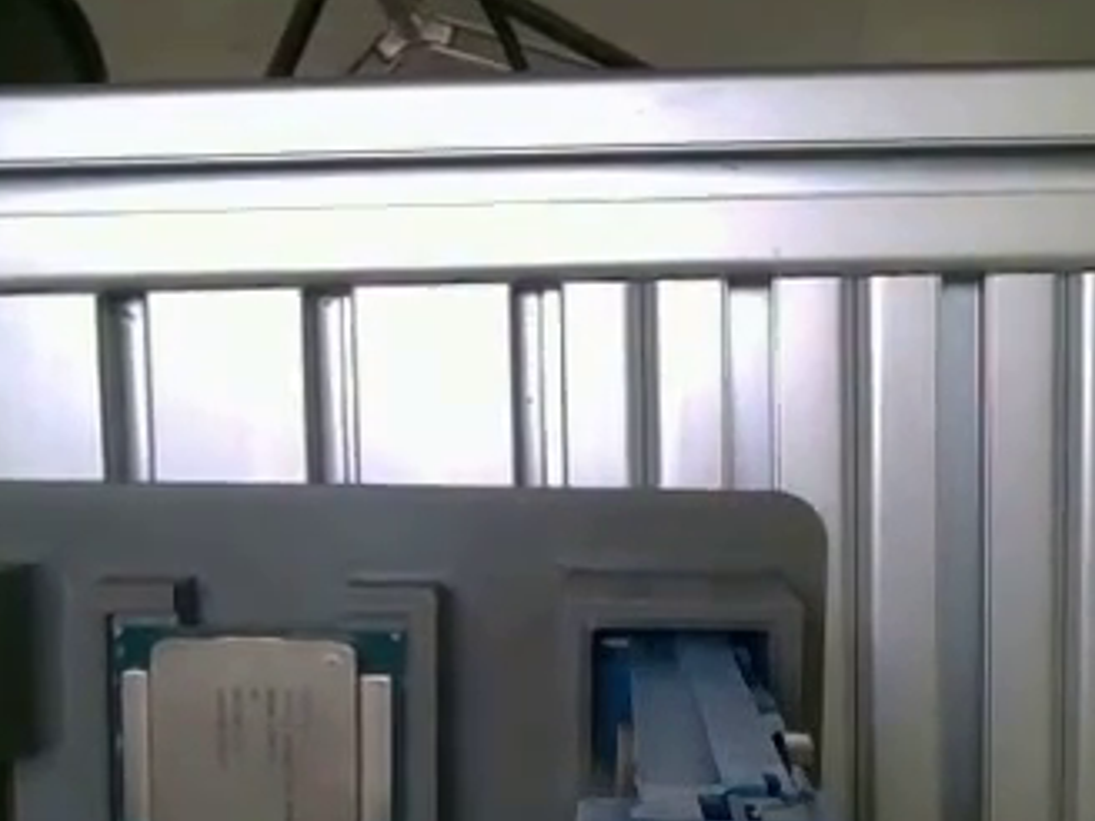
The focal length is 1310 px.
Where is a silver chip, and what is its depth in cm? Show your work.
Location: (248, 712)
Edges: (151, 754), (358, 754)
Span in pixels = 358 - 151 = 207 px
True span: about 3.7 cm
Depth = focal length * true span / span in pixels = 1310 * 3.7 / 207 = 23.4 cm
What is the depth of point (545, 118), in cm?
24.3
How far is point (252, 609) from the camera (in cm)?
24.1
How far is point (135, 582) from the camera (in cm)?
23.9
